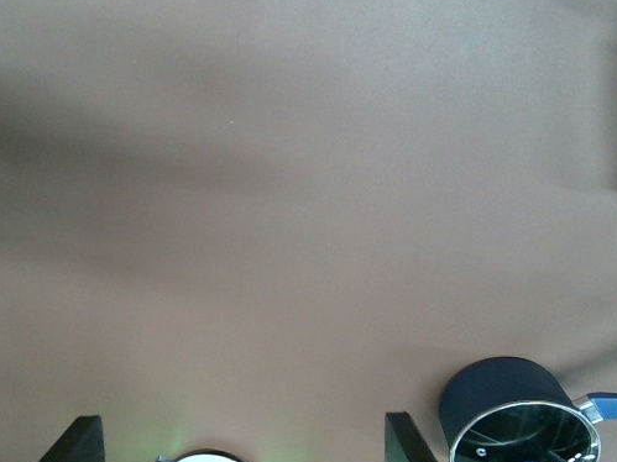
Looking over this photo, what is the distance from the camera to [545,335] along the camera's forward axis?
0.624 meters

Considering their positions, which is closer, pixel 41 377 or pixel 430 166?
pixel 430 166

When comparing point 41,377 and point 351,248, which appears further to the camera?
point 41,377

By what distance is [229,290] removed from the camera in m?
0.602

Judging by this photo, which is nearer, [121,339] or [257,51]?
[257,51]

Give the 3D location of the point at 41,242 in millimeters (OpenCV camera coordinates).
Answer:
(-336, 15, 579)

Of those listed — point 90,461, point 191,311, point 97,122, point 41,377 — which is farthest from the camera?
point 41,377

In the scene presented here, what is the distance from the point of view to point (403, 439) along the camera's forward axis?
0.425 ft

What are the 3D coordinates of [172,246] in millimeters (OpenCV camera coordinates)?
(-168, 19, 578)

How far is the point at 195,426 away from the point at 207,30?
543mm

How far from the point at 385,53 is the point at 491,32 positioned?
0.104 metres

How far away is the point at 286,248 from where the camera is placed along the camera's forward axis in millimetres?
578

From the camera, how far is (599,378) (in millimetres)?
649

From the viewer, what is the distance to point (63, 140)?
0.528 meters

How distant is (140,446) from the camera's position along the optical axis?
2.340ft

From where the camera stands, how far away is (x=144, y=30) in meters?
0.484

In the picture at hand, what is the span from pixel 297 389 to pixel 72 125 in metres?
0.445

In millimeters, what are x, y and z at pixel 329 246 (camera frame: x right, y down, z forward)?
(24, 19, 576)

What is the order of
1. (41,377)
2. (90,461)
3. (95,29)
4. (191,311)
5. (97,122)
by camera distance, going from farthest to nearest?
(41,377) > (191,311) > (97,122) > (95,29) > (90,461)

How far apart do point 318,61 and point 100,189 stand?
11.39 inches

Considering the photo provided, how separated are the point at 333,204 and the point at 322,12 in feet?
0.659

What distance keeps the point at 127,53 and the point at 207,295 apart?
11.72 inches

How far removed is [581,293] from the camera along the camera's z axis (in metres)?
0.599
